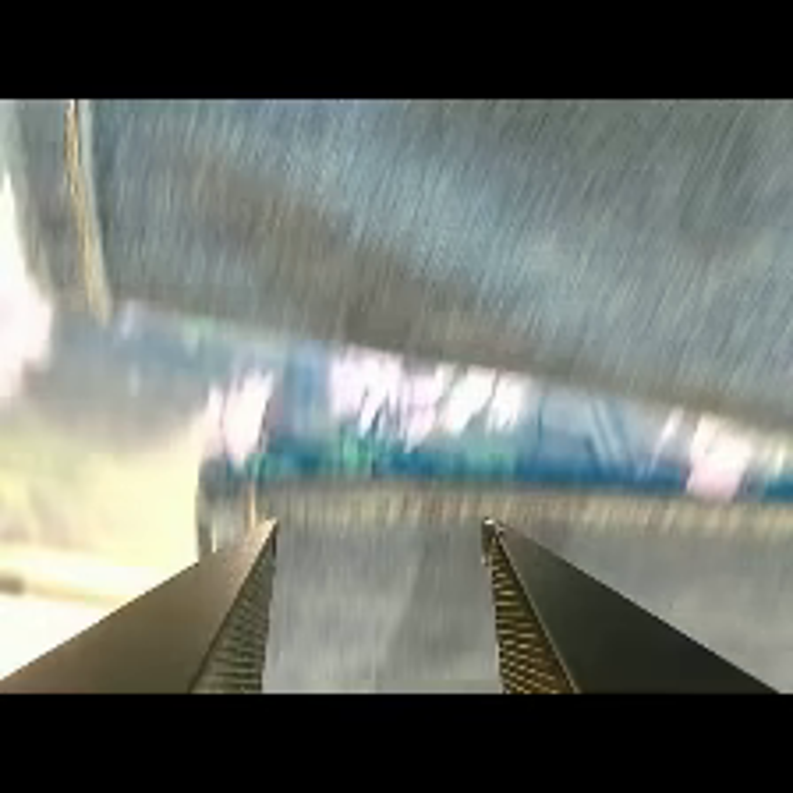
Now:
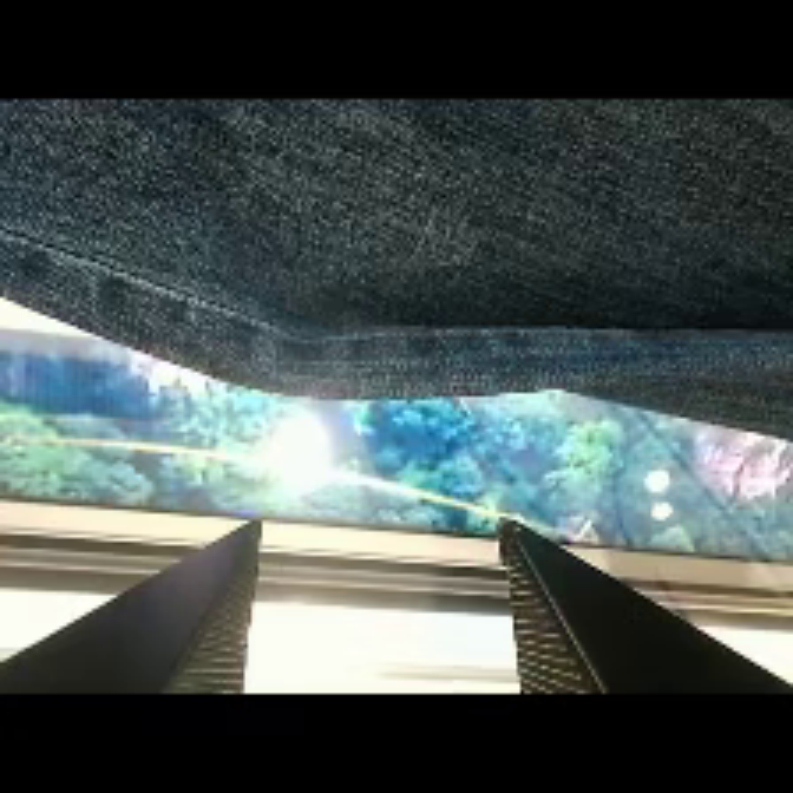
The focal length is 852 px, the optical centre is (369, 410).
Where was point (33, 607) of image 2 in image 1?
out of view
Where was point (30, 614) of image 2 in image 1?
out of view
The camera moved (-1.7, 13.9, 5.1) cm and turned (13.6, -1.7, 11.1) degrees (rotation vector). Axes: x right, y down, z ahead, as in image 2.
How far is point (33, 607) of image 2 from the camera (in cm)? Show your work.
In image 1: out of view, so can't triangulate
Depth ≈ 29.6 cm
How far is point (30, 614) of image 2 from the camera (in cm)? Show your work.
In image 1: out of view, so can't triangulate
Depth ≈ 29.7 cm
